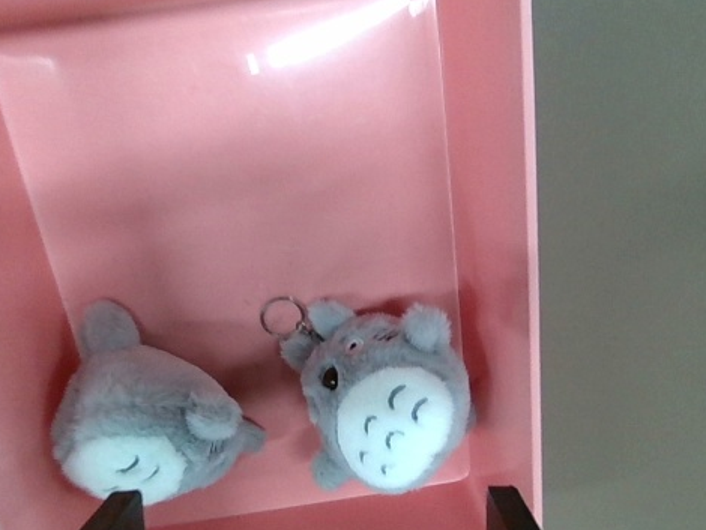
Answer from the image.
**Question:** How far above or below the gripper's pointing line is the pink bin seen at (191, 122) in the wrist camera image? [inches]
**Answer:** up 5.0

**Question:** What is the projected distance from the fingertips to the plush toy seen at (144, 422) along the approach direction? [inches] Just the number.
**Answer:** 4.0

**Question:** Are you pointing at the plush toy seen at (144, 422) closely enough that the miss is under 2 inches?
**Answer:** no

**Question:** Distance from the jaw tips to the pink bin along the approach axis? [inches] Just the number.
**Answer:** 5.6

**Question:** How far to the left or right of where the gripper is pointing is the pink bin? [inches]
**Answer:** left 2.7

